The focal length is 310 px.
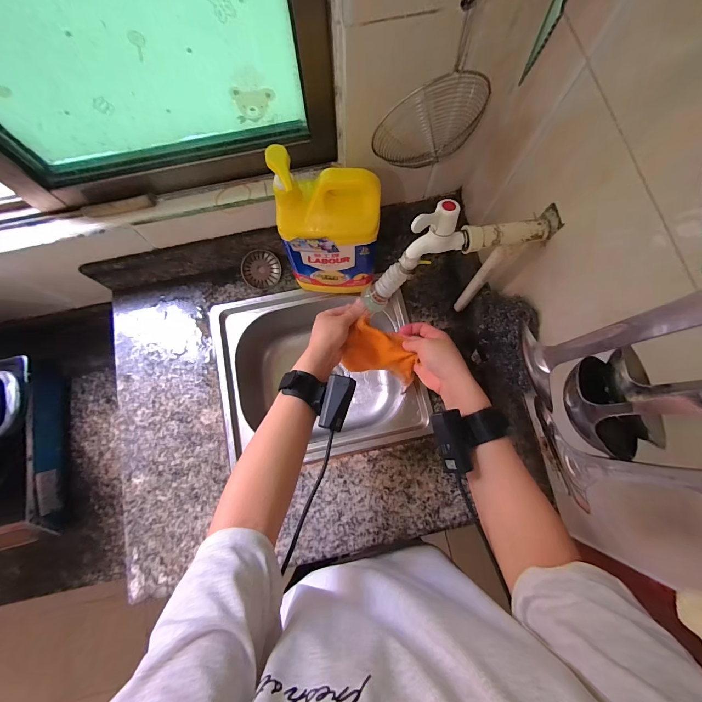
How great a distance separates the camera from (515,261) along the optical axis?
468 mm

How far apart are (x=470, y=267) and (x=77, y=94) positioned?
2.027ft

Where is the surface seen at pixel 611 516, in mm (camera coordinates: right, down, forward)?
(314, 200, 379)

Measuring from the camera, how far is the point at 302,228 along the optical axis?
0.452 meters

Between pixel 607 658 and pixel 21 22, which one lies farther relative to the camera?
pixel 21 22

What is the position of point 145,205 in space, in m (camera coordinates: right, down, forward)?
(-0.338, -0.239, 0.517)

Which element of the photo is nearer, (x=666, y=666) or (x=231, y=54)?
(x=666, y=666)

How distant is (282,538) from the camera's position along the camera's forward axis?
54.4cm

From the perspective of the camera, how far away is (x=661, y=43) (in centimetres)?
23.6

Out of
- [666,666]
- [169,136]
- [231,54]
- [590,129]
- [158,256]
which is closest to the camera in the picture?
[666,666]

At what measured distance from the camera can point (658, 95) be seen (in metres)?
0.243

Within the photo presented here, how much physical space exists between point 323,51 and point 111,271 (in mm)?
519

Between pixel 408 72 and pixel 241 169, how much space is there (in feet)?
1.387

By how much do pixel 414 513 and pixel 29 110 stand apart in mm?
809

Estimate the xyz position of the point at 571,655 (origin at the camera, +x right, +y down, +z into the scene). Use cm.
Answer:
(16.9, 23.3, 24.1)

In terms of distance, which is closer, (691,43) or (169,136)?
(691,43)

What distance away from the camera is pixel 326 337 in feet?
1.444

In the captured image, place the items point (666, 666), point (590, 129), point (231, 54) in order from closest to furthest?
point (666, 666) → point (590, 129) → point (231, 54)

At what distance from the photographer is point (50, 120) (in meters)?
0.416

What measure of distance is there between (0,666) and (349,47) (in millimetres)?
2118

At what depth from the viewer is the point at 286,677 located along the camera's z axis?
0.712ft

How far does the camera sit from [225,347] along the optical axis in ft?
2.047

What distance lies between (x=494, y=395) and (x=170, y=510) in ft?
2.050
